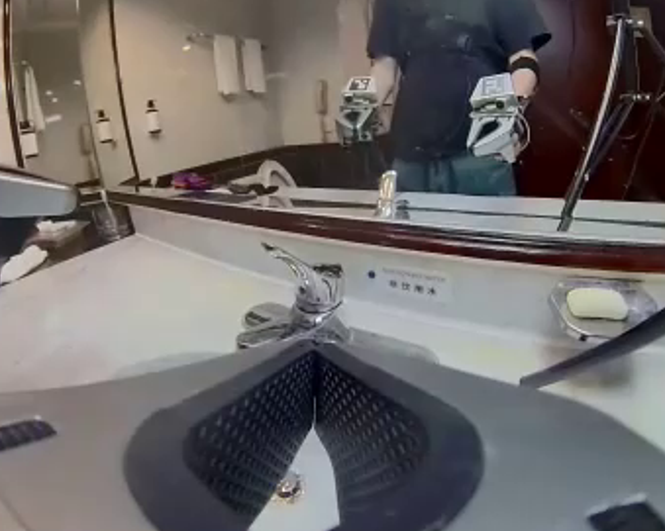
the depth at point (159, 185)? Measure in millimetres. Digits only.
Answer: 1366
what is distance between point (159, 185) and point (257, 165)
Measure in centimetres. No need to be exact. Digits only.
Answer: 68
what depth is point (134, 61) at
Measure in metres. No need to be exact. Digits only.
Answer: 1.03
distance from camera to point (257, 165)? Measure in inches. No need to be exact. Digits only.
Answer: 73
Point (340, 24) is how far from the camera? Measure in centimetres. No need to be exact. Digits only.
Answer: 144
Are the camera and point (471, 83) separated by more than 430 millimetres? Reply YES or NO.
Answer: YES
